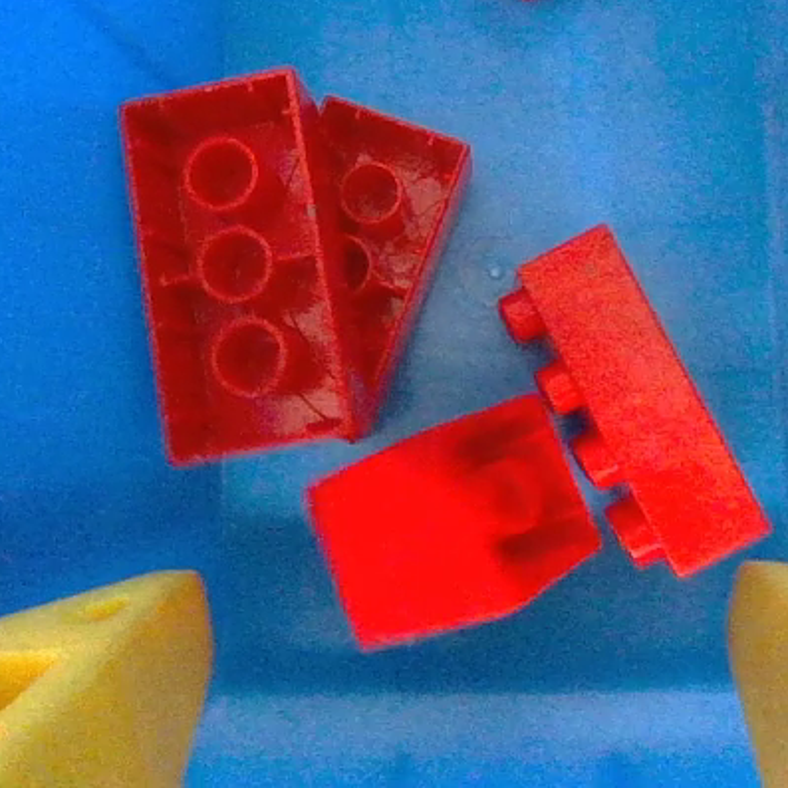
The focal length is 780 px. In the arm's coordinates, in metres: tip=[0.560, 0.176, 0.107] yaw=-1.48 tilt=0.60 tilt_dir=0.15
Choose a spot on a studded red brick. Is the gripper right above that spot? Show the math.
Studded red brick: pixel (638, 399)
Going straight down, the gripper lands at: (478, 562)
Gap right in the picture ≈ 0.030 m
Gap up in the picture ≈ 0.026 m
Picture right, in the arm's axes = (cos(yaw), sin(yaw)) = (cos(-1.48), sin(-1.48)) = (0.091, -0.996)
Picture up, in the arm's axes = (-sin(yaw), cos(yaw)) = (0.996, 0.091)
Move = gap right × picture right + gap up × picture up = 0.030 × (0.091, -0.996) + 0.026 × (0.996, 0.091) = (0.029, -0.028) m
Goal = tip + move = (0.560, 0.176) + (0.029, -0.028) = (0.589, 0.148) m
Distance to move = √(0.029² + (-0.028)²) = 0.040 m
Lined up (within 0.02 m)? 0.040 ≥ 0.02, so no
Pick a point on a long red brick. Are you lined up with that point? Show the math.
Long red brick: pixel (231, 294)
Going straight down, the gripper lands at: (478, 562)
Gap right in the picture ≈ -0.042 m
Gap up in the picture ≈ 0.046 m
Picture right, in the arm's axes = (cos(yaw), sin(yaw)) = (cos(-1.48), sin(-1.48)) = (0.091, -0.996)
Picture up, in the arm's axes = (-sin(yaw), cos(yaw)) = (0.996, 0.091)
Move = gap right × picture right + gap up × picture up = -0.042 × (0.091, -0.996) + 0.046 × (0.996, 0.091) = (0.042, 0.046) m
Goal = tip + move = (0.560, 0.176) + (0.042, 0.046) = (0.602, 0.222) m
Distance to move = √(0.042² + 0.046²) = 0.062 m
Lined up (within 0.02 m)? 0.062 ≥ 0.02, so no
